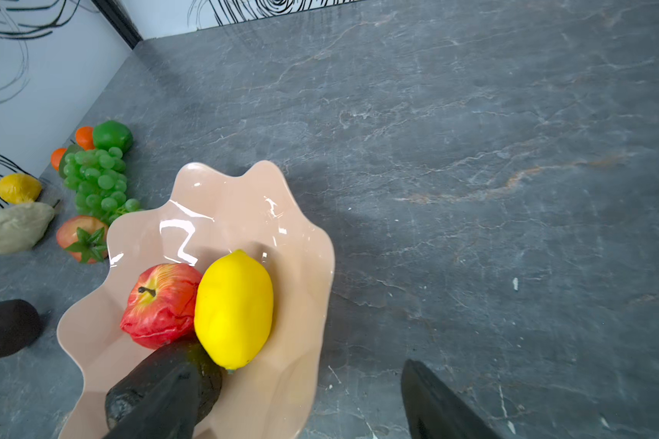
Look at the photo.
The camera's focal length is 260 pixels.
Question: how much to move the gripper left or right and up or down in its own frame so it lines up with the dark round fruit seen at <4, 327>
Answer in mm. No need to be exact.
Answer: Left: 339 millimeters, down: 144 millimeters.

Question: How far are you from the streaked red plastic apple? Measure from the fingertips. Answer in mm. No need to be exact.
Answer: 148 millimeters.

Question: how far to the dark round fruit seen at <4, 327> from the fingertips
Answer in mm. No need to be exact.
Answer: 401 millimeters.

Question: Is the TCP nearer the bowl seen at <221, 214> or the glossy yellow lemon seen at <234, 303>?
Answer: The glossy yellow lemon.

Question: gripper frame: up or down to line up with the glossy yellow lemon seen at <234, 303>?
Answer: Down.

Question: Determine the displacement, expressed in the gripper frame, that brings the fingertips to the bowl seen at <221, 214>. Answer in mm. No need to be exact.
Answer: Left: 80 millimeters, down: 25 millimeters, forward: 193 millimeters.

